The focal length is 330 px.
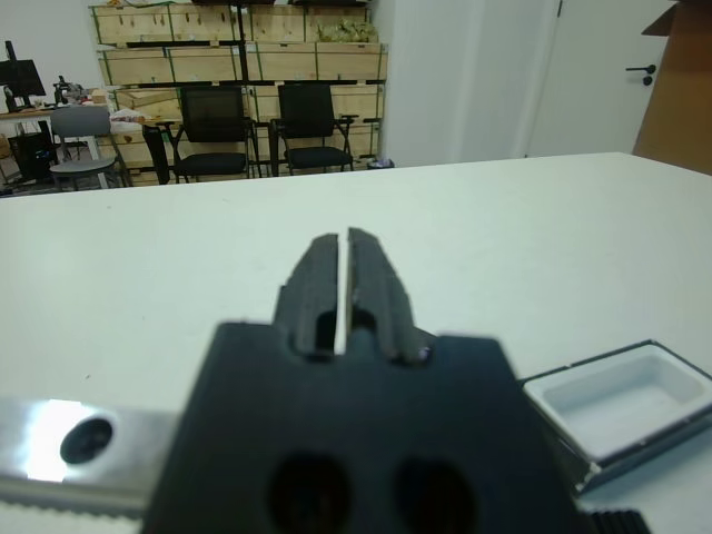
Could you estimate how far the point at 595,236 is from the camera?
0.383 meters

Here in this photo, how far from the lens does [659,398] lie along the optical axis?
0.591 ft

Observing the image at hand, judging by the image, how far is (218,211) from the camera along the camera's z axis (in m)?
0.482

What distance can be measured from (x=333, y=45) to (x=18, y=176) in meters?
2.884

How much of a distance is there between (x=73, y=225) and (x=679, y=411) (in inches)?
24.26

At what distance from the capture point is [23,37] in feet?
8.340

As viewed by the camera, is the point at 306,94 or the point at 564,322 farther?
the point at 306,94

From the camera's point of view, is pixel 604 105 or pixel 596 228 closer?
pixel 596 228

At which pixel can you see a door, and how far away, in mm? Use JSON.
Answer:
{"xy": [595, 72], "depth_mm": 2145}

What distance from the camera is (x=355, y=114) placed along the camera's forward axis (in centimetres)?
265.4

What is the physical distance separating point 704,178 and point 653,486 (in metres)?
0.797

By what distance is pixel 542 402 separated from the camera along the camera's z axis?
160 mm

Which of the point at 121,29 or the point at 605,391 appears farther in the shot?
the point at 121,29

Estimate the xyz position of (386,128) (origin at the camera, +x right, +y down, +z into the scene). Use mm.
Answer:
(386, -1148, 2672)

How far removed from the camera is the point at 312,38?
253.7 cm

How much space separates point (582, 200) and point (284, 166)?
7.563 feet

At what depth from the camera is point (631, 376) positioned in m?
0.187

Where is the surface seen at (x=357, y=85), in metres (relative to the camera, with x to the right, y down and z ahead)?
(0.144, -1.444, 2.569)
